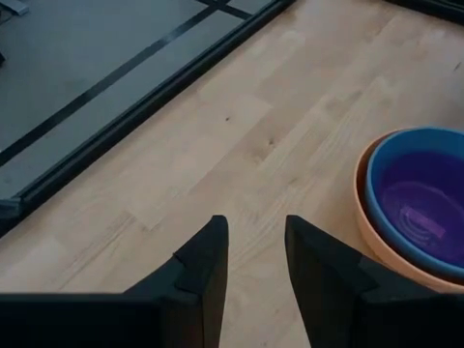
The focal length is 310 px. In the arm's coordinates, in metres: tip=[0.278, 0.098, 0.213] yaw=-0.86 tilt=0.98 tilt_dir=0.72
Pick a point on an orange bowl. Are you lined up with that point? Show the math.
Orange bowl: at (373, 243)
Going straight down, the gripper lands at: (243, 339)
Error right in the picture ≈ 0.118 m
Error up in the picture ≈ 0.069 m
Picture right, in the arm's axes = (cos(yaw), sin(yaw)) = (cos(-0.86), sin(-0.86)) = (0.652, -0.758)
Picture up, in the arm's axes = (-sin(yaw), cos(yaw)) = (0.758, 0.652)
Move = error right · picture right + error up · picture up = 0.118 · (0.652, -0.758) + 0.069 · (0.758, 0.652) = (0.129, -0.044) m
Target = tip + move = (0.278, 0.098) + (0.129, -0.044) = (0.407, 0.054) m
Distance to move = √(0.129² + (-0.044)²) = 0.136 m
Lined up (within 0.02 m)? 0.136 ≥ 0.02, so no
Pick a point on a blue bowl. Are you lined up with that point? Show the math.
Blue bowl: at (402, 156)
Going straight down, the gripper lands at: (243, 339)
Error right in the picture ≈ 0.175 m
Error up in the picture ≈ 0.170 m
Picture right, in the arm's axes = (cos(yaw), sin(yaw)) = (cos(-0.86), sin(-0.86)) = (0.652, -0.758)
Picture up, in the arm's axes = (-sin(yaw), cos(yaw)) = (0.758, 0.652)
Move = error right · picture right + error up · picture up = 0.175 · (0.652, -0.758) + 0.170 · (0.758, 0.652) = (0.243, -0.022) m
Target = tip + move = (0.278, 0.098) + (0.243, -0.022) = (0.521, 0.076) m
Distance to move = √(0.243² + (-0.022)²) = 0.244 m
Lined up (within 0.02 m)? 0.244 ≥ 0.02, so no
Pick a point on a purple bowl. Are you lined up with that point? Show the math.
Purple bowl: at (431, 197)
Going straight down, the gripper lands at: (243, 339)
Error right in the picture ≈ 0.213 m
Error up in the picture ≈ 0.139 m
Picture right, in the arm's axes = (cos(yaw), sin(yaw)) = (cos(-0.86), sin(-0.86)) = (0.652, -0.758)
Picture up, in the arm's axes = (-sin(yaw), cos(yaw)) = (0.758, 0.652)
Move = error right · picture right + error up · picture up = 0.213 · (0.652, -0.758) + 0.139 · (0.758, 0.652) = (0.244, -0.071) m
Target = tip + move = (0.278, 0.098) + (0.244, -0.071) = (0.522, 0.027) m
Distance to move = √(0.244² + (-0.071)²) = 0.254 m
Lined up (within 0.02 m)? 0.254 ≥ 0.02, so no
